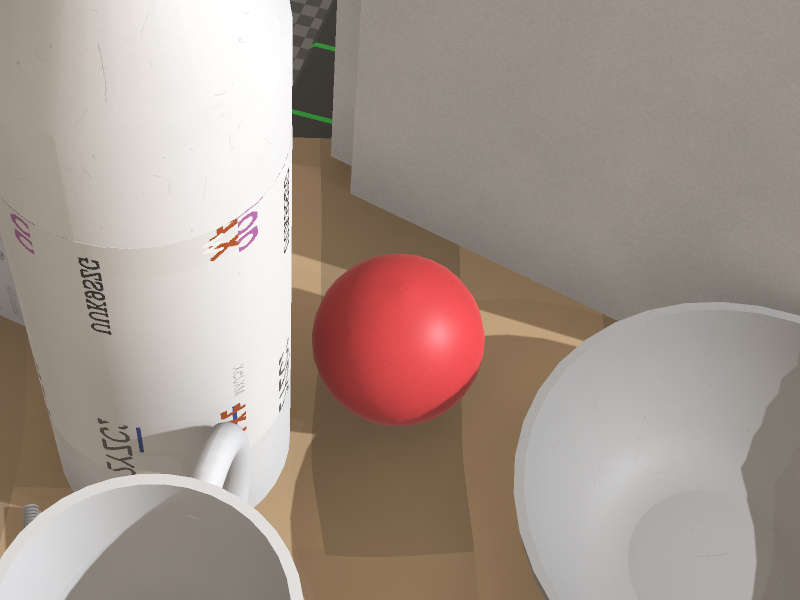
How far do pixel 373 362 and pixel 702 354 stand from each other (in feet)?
0.361

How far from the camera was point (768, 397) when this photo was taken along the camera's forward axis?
1.528 feet

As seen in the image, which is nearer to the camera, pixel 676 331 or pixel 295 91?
pixel 676 331

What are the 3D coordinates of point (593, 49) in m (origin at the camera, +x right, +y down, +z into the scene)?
(0.058, -0.075, 0.422)

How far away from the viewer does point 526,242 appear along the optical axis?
0.504 metres

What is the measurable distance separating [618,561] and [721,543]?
3.5 cm

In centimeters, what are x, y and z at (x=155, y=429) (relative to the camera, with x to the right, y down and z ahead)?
(-6.8, 3.6, 39.2)

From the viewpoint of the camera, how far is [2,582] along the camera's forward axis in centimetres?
33.3

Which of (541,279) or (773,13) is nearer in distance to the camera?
(773,13)

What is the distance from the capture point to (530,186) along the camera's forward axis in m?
0.481

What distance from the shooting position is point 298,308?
1.650 ft

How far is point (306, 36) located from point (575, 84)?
4.444 ft

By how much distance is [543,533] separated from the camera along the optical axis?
427mm

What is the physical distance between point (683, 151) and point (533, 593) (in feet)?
0.479

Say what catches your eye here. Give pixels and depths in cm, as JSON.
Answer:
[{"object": "mug", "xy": [157, 537], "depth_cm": 37.4}]

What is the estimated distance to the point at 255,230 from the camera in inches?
13.55

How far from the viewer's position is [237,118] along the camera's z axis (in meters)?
0.307

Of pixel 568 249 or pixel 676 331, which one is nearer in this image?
pixel 676 331
